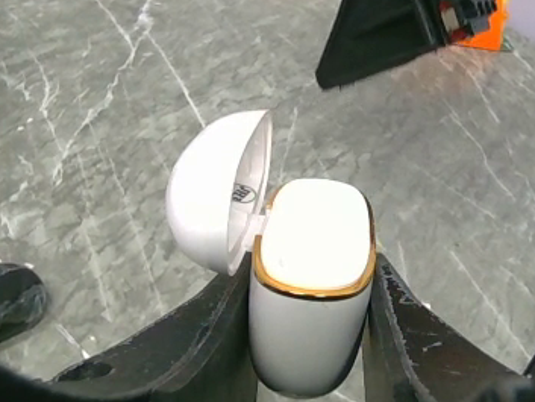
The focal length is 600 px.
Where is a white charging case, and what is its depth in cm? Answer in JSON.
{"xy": [309, 238], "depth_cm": 11.6}
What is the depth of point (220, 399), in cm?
8.6
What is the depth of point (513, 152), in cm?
53.7
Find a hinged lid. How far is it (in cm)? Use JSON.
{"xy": [219, 175], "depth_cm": 10.8}
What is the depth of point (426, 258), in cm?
42.2
